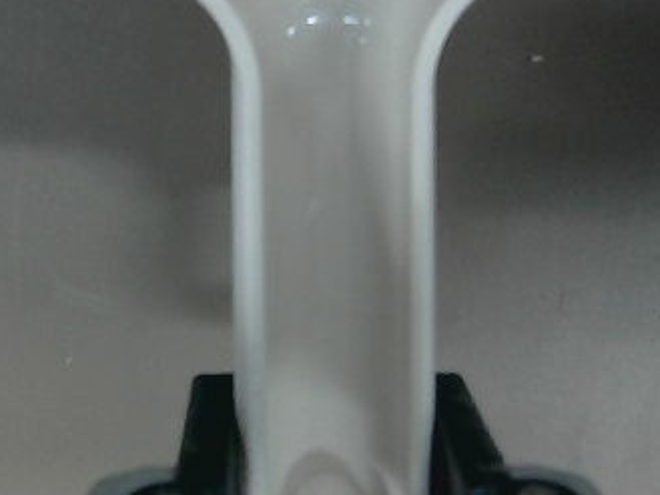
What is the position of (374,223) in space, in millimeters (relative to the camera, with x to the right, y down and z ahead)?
(7, -4, 155)

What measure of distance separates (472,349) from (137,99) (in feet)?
0.35

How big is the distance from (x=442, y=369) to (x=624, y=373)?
4.7 cm

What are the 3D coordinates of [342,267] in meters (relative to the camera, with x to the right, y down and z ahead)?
(0.002, 0.003, 0.157)

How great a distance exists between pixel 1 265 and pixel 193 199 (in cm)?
5.2

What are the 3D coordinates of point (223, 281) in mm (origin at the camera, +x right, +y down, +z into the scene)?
(-27, 9, 235)

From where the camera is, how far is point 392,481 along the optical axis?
0.15 meters

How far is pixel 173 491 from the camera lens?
0.365 ft

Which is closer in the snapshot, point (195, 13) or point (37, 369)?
point (195, 13)

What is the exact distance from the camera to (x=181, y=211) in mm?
227

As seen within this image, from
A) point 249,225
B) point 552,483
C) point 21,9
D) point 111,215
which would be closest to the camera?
point 552,483

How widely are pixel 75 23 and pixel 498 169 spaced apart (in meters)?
0.10

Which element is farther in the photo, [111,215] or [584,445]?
[584,445]

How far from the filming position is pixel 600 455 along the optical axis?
0.856ft

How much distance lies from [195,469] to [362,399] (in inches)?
1.68

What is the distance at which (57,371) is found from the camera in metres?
0.24

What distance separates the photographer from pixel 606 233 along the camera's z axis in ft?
0.77

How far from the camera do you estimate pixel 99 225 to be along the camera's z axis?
0.746 feet

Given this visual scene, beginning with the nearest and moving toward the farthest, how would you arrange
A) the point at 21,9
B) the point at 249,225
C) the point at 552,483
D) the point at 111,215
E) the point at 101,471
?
the point at 552,483 < the point at 249,225 < the point at 21,9 < the point at 111,215 < the point at 101,471

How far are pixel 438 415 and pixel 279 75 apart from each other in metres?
0.06

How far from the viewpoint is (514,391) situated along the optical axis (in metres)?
0.25

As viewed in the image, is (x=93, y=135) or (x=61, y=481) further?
(x=61, y=481)

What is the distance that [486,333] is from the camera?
24.5 cm
